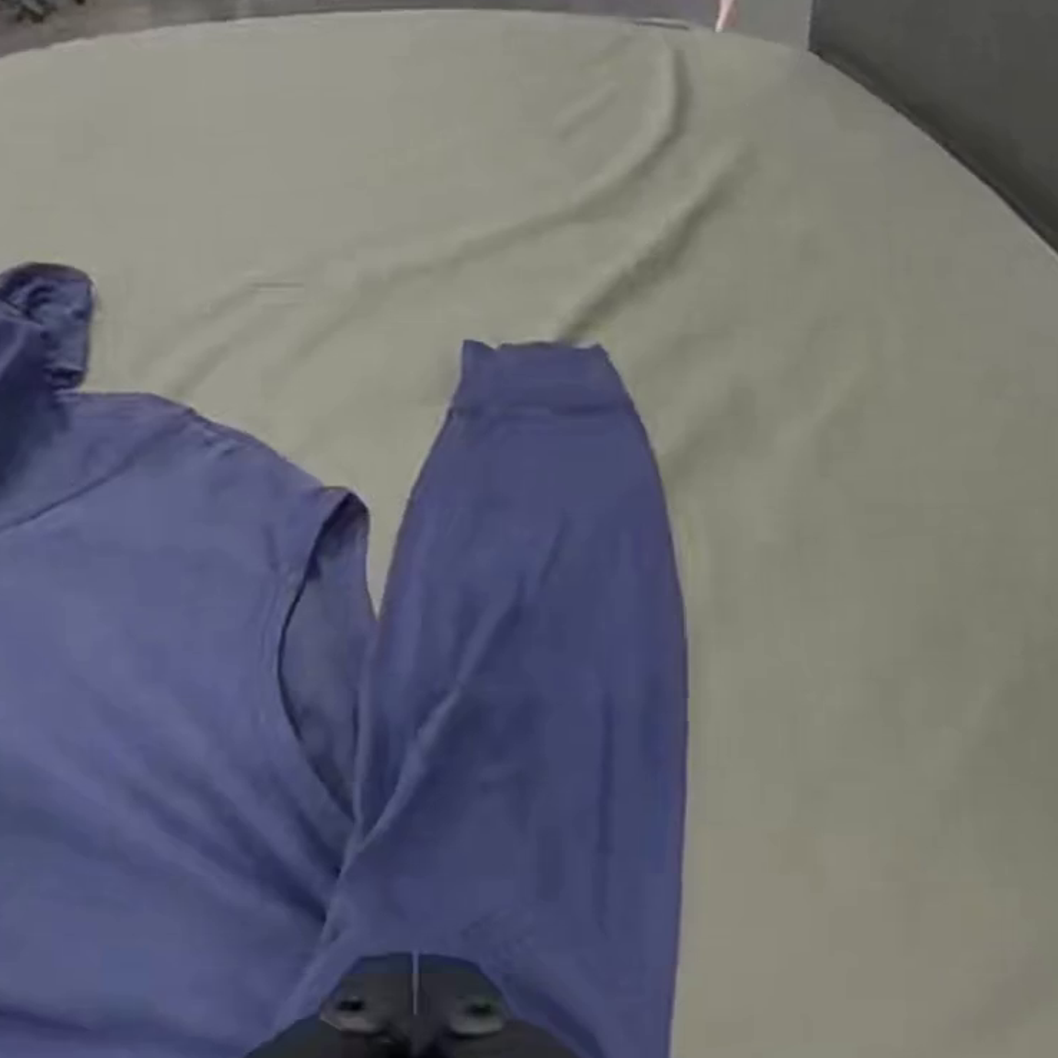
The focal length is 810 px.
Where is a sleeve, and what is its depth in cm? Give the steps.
Location: (521, 638)
Endpoints: (364, 752), (689, 740)
Size in the image = sqrt((689 - 364)^2 + (752 - 740)^2) = 325 px
Real size ≈ 12.0 cm
Distance from the camera = focal length * real size / size in the image = 810 * 12.0 / 325 = 29.9 cm
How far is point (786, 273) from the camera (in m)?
0.500
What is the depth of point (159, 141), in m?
0.668
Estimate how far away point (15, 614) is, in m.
0.326
